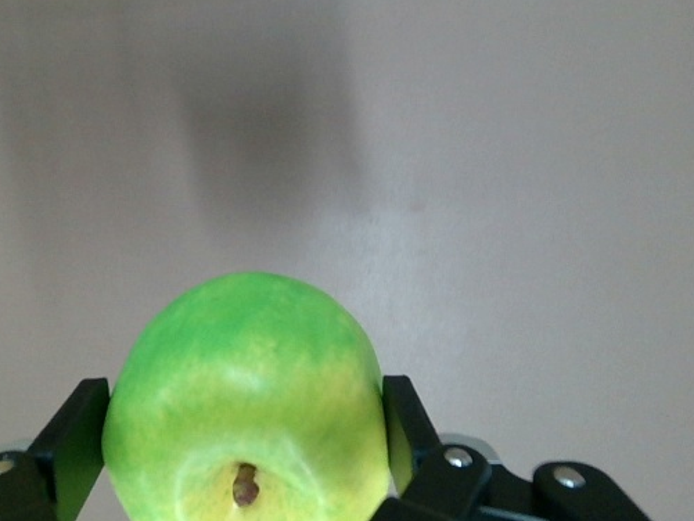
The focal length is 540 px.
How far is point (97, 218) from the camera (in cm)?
40.0
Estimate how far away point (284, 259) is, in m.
0.388
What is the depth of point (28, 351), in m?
0.413
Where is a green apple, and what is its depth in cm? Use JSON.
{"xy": [245, 413], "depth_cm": 11.8}
